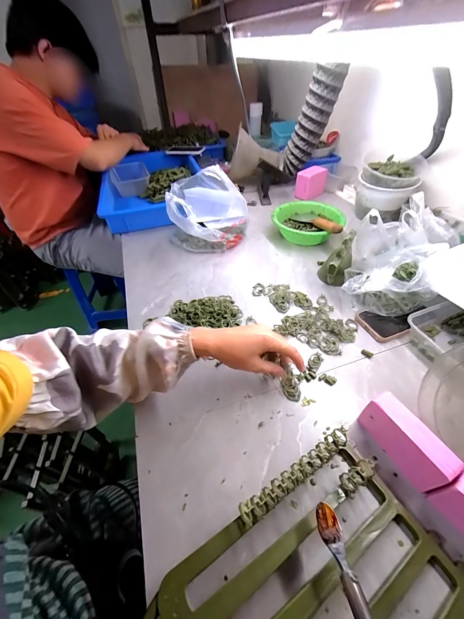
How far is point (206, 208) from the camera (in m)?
0.619
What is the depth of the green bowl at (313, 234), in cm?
75.6
